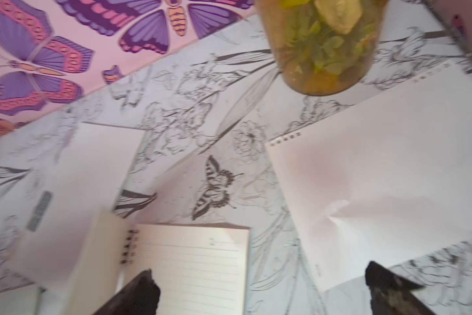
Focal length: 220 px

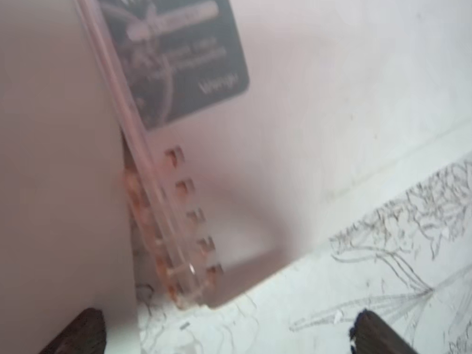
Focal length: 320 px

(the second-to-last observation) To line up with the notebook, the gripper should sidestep right.
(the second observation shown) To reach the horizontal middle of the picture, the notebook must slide left.
